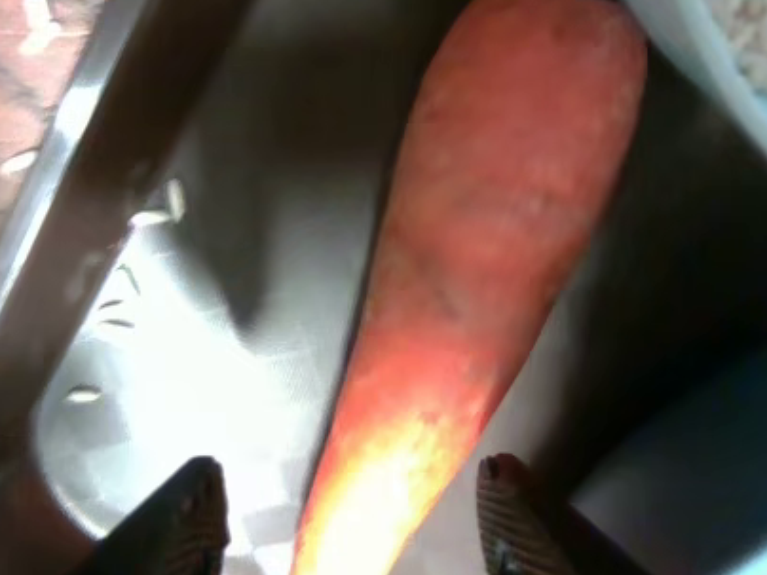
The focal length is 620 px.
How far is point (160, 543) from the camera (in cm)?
6.6
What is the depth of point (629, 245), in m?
0.112
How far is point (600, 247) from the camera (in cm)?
11.2
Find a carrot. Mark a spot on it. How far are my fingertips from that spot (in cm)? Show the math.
Where the fingertips would meet: pixel (346, 486), depth ~ 9.5 cm
Carrot: pixel (530, 93), depth ~ 7.5 cm
Forward = object depth - fingertip depth = 7.5 - 9.5 = -2.0 cm
Right of the fingertips ~ 2.3 cm
Down from the fingertips ~ -5.5 cm
Total distance = sqrt(forward**2 + right**2 + down**2) = sqrt((-2.0)**2 + 2.3**2 + (-5.5)**2) = 6.3 cm
